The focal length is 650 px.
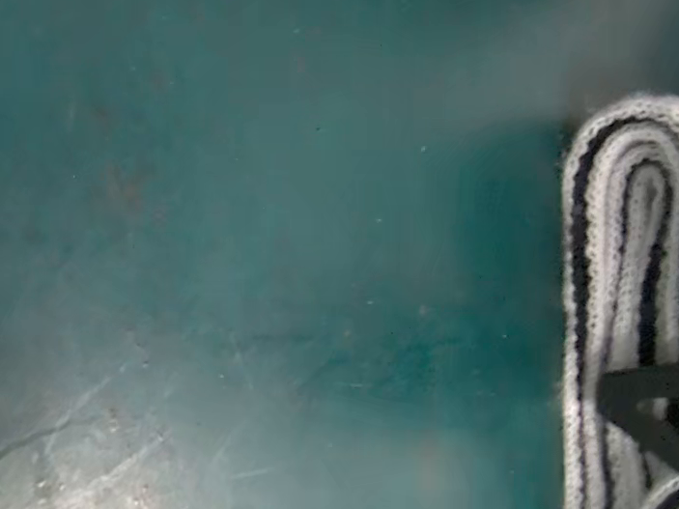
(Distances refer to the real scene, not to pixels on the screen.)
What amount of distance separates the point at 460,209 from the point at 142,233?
112 millimetres

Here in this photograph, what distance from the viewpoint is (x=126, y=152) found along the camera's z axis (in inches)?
5.43

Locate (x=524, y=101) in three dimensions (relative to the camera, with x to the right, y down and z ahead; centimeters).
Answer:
(5.5, -4.4, 24.3)

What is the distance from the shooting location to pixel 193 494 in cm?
15.0

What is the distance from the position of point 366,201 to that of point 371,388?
0.050 meters

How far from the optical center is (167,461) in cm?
14.5

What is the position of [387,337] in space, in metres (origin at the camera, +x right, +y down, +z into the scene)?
(0.012, 0.024, 0.199)

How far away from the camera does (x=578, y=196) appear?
25.6 centimetres

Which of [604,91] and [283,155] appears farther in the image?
[604,91]

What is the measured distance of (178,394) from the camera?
0.483 feet

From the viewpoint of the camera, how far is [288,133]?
0.561 feet

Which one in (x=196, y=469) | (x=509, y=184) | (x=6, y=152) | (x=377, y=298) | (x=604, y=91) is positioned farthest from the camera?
(x=604, y=91)

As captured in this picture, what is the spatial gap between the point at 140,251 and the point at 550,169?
16.2cm

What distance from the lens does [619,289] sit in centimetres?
25.2

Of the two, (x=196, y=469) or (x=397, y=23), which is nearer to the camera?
(x=196, y=469)

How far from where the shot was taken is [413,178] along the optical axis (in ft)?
0.673

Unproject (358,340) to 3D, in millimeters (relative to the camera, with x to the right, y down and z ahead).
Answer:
(4, 23, 190)

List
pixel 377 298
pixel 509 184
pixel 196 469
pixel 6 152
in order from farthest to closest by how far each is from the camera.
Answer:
pixel 509 184 > pixel 377 298 > pixel 196 469 > pixel 6 152

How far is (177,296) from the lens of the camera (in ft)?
0.483

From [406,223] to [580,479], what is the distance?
12.8cm

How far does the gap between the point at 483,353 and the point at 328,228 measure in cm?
8.0

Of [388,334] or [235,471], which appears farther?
[388,334]

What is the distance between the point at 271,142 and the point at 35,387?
0.267ft
